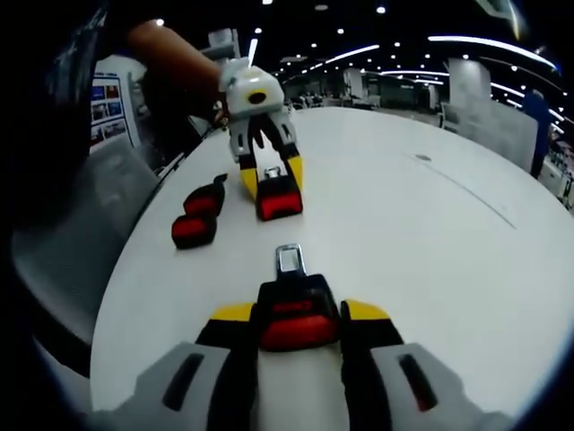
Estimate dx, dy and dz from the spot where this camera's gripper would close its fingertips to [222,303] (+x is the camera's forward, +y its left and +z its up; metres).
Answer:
(0.015, 0.063, -0.007)

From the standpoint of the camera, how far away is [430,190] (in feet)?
0.772

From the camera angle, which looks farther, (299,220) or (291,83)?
(291,83)

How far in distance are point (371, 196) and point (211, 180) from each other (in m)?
0.303

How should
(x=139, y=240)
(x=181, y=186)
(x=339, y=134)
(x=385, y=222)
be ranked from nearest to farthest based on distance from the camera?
1. (x=385, y=222)
2. (x=139, y=240)
3. (x=181, y=186)
4. (x=339, y=134)

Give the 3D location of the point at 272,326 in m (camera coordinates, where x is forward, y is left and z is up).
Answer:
(0.097, 0.012, -0.060)

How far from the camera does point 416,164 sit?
0.316m

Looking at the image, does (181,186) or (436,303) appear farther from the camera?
(181,186)

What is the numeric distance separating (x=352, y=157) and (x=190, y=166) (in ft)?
1.472

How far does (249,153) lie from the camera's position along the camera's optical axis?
0.780 feet

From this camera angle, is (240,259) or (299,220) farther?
(299,220)

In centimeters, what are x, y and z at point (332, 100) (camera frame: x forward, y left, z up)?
(486.7, -119.7, 370.7)

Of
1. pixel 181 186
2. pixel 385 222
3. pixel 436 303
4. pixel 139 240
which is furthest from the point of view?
pixel 181 186

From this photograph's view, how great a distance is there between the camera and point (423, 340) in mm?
90

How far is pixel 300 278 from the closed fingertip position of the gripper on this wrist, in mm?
22

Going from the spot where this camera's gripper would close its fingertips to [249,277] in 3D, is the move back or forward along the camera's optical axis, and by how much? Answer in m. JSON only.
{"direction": "forward", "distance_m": 0.035}

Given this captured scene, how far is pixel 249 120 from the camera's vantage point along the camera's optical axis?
9.43 inches

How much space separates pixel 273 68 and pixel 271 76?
6.977 m

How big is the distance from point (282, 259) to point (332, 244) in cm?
5.2

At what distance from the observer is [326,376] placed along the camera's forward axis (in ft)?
0.289

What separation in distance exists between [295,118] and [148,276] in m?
1.055

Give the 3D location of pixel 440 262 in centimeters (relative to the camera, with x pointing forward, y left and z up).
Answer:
(13.8, -14.1, -3.9)

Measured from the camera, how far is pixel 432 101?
142.16 inches

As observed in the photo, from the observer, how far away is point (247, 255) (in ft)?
0.598

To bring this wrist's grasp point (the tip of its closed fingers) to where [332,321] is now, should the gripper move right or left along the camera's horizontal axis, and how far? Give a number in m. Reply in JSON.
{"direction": "right", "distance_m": 0.019}

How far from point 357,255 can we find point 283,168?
24.0 cm

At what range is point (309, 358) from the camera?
0.100m
